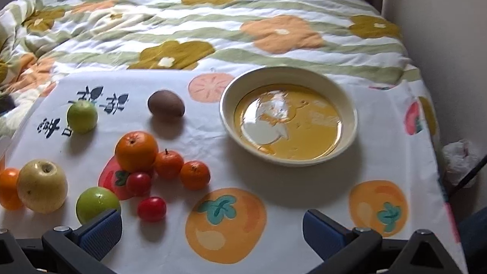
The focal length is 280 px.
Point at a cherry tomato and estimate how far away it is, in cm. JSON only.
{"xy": [138, 184], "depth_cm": 33.9}
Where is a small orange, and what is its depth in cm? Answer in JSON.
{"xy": [7, 187], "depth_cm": 31.8}
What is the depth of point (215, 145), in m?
0.392
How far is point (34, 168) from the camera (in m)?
0.307
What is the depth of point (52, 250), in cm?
7.4
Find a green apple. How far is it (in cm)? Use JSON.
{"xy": [82, 116], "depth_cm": 41.1}
